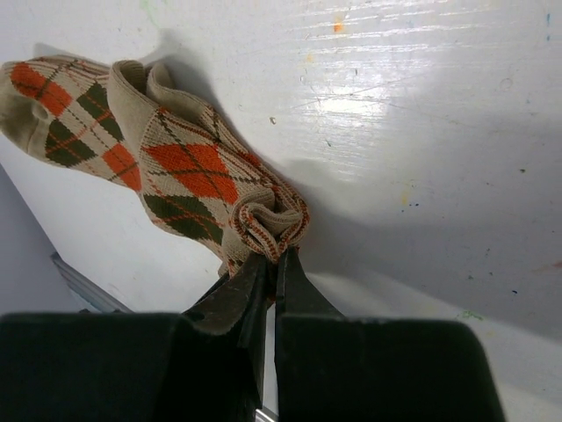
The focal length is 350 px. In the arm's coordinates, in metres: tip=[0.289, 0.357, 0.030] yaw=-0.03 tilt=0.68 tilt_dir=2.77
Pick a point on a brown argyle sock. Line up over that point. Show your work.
Brown argyle sock: at (172, 144)
Spot straight below the gripper: (297, 232)
Gap right in the picture: about -0.056 m
Gap up in the picture: about 0.035 m
Picture right, in the arm's axes = (cos(yaw), sin(yaw)) = (cos(-0.03), sin(-0.03)) = (1.000, -0.030)
Picture up, in the arm's axes = (-sin(yaw), cos(yaw)) = (0.030, 1.000)
Move = gap right * picture right + gap up * picture up = -0.056 * (1.000, -0.030) + 0.035 * (0.030, 1.000) = (-0.055, 0.037) m
Target = tip + move = (0.289, 0.357) + (-0.055, 0.037) = (0.234, 0.394) m
Distance to move = sqrt((-0.055)^2 + 0.037^2) = 0.066 m
Lined up to begin with (within 0.02 m)? 0.066 >= 0.02, so no
